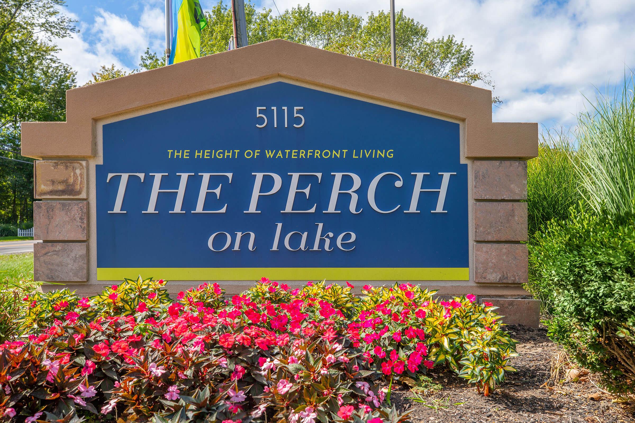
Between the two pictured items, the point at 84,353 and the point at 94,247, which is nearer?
the point at 84,353

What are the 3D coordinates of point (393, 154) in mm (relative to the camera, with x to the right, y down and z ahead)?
(934, -703, 4910)

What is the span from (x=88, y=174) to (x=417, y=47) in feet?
108

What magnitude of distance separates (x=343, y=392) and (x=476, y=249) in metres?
3.10

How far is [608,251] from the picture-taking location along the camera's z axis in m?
2.71

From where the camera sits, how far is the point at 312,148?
195 inches

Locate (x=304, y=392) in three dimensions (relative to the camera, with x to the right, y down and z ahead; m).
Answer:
(-0.08, 1.05, 2.30)

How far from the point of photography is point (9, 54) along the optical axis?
29.7 metres

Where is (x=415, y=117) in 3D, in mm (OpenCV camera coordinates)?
(1205, -1159, 4910)

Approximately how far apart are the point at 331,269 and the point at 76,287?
10.3 feet

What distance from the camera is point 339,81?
4863 mm

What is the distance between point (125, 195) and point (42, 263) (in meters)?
1.29

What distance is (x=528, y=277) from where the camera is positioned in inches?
206

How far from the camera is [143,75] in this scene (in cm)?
487

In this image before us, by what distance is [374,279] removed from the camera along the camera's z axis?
489cm

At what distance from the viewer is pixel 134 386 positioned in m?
2.42

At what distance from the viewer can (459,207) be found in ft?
16.0

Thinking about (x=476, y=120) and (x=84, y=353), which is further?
(x=476, y=120)

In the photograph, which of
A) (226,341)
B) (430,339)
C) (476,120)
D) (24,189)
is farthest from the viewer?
(24,189)

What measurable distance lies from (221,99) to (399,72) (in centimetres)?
221

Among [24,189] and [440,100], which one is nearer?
[440,100]

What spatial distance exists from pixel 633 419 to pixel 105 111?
19.2 feet

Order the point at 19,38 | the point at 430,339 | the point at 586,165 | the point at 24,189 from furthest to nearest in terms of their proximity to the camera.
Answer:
the point at 24,189 → the point at 19,38 → the point at 586,165 → the point at 430,339
